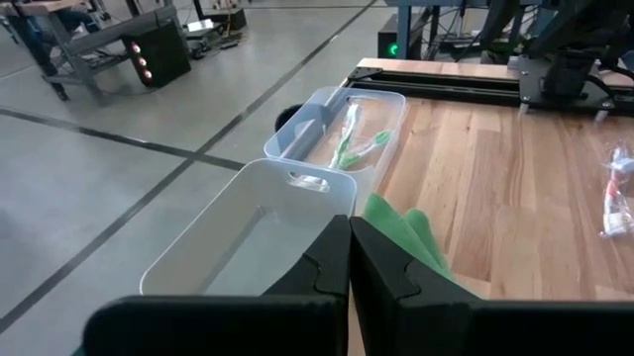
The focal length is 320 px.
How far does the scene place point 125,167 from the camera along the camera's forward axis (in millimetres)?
2162

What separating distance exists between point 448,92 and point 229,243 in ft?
1.568

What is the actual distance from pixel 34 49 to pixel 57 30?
620 millimetres

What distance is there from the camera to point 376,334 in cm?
7.2

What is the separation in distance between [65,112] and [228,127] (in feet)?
5.813

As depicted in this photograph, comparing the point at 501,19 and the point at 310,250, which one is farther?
the point at 501,19

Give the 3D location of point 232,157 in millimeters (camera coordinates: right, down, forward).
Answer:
(-572, -151, 2117)

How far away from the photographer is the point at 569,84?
512 mm

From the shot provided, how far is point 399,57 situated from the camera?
1.650 meters

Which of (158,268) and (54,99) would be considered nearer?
(158,268)

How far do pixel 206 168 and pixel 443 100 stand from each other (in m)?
1.735

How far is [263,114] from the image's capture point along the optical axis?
8.399 ft

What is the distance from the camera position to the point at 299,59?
3416 mm

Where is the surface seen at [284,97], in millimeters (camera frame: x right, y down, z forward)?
(-294, -717, 2763)

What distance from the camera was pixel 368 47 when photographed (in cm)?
345.2

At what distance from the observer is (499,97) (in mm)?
564

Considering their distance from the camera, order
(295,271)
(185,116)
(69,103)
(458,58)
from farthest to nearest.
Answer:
(69,103) → (185,116) → (458,58) → (295,271)

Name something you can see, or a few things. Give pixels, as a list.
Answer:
- clear bin [358, 143]
